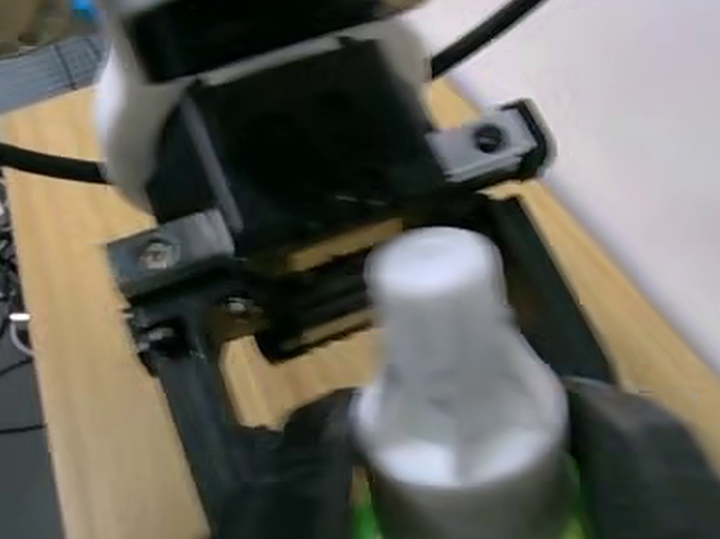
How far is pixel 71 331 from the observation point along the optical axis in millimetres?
410

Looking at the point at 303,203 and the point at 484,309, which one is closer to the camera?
the point at 484,309

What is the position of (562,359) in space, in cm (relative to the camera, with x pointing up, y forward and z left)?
(-1.6, 12.9, -3.7)

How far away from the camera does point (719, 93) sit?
295 mm

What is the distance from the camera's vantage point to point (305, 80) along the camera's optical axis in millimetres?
129

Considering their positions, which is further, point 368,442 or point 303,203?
point 303,203

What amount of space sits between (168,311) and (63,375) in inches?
11.58

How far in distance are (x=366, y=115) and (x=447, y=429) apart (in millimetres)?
67

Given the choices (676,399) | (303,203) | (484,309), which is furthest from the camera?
(676,399)

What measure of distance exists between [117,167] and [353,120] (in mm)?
52

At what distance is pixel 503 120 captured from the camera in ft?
0.454

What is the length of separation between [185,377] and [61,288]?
0.337 metres

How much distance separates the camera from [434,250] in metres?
0.079

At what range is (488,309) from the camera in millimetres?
76

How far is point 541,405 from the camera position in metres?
0.081

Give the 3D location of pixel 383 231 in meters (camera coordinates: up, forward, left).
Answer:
(0.006, 0.129, -0.004)

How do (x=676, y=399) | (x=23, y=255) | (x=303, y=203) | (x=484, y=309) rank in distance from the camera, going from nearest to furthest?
(x=484, y=309) → (x=303, y=203) → (x=676, y=399) → (x=23, y=255)

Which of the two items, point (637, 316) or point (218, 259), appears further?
point (637, 316)

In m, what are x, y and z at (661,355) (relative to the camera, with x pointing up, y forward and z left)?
(-0.044, 0.355, -0.154)

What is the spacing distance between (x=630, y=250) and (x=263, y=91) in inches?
12.36

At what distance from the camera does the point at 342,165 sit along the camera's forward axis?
125 millimetres

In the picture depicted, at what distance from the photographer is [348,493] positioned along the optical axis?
0.246 ft

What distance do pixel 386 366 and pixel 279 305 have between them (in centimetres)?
5.6
